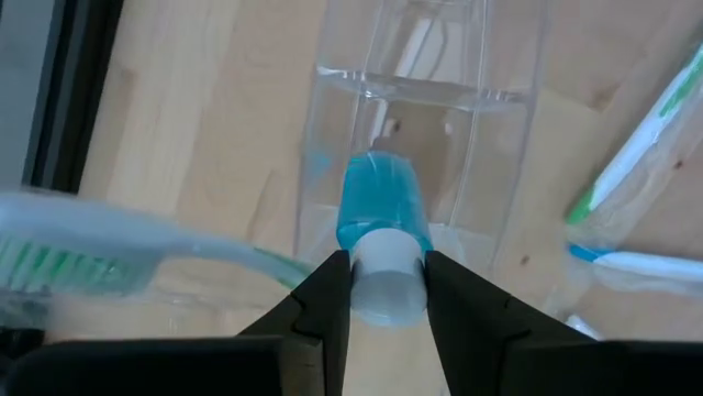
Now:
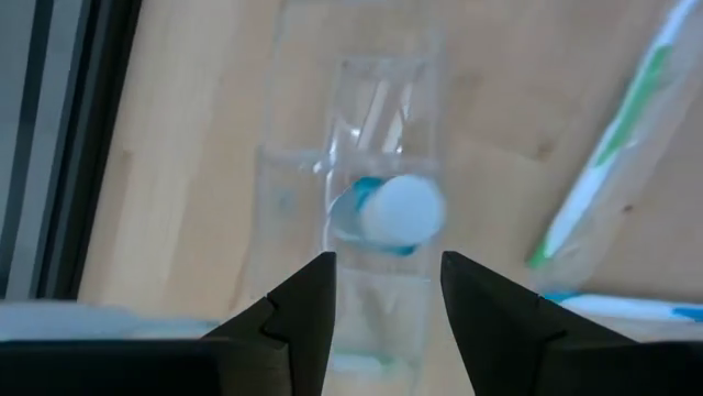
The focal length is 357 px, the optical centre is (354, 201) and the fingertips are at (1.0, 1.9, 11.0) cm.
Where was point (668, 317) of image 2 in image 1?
[699, 277]
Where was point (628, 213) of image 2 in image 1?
[678, 170]
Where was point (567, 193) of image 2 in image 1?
[622, 143]
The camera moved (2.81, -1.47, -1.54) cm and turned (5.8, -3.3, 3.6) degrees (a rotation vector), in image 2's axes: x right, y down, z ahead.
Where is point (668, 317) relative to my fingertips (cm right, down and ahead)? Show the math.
In image 1: (699, 277)
Lens distortion: small
Without the rotation = (699, 277) rotated by (-5.8, 3.3, -3.6) degrees = (757, 297)
Disparity in x = 757 - 668 = 89 px
Pixels from centre = 757 - 354 = 403 px
Depth = (focal length * move right - pixels from centre * move ahead) / disparity = (357 * 2.81 - 403 * (-1.54)) / 89 = (1003.17 - (-620.62)) / 89 = 1623.79 / 89 = 18.2 cm
Right of the camera ~ 16.2 cm
Down from the camera ~ 6.0 cm
From the fingertips = (right, down, depth) - fingertips = (16.2, 6.0, 18.2) - (1.0, 1.9, 11.0) = (15.2, 4.1, 7.2) cm
Is that point where the fingertips would close? no
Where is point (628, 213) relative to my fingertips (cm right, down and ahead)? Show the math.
In image 1: (678, 170)
Lens distortion: small
Without the rotation = (678, 170) rotated by (-5.8, 3.3, -3.6) degrees = (714, 184)
Disparity in x = 714 - 628 = 86 px
Pixels from centre = 714 - 354 = 360 px
Depth = (focal length * move right - pixels from centre * move ahead) / disparity = (357 * 2.81 - 360 * (-1.54)) / 86 = (1003.17 - (-554.4)) / 86 = 1557.57 / 86 = 18.1 cm
Right of the camera ~ 14.1 cm
Down from the camera ~ 0.6 cm
From the fingertips = (right, down, depth) - fingertips = (14.1, 0.6, 18.1) - (1.0, 1.9, 11.0) = (13.1, -1.3, 7.1) cm
Is that point where the fingertips would close? no
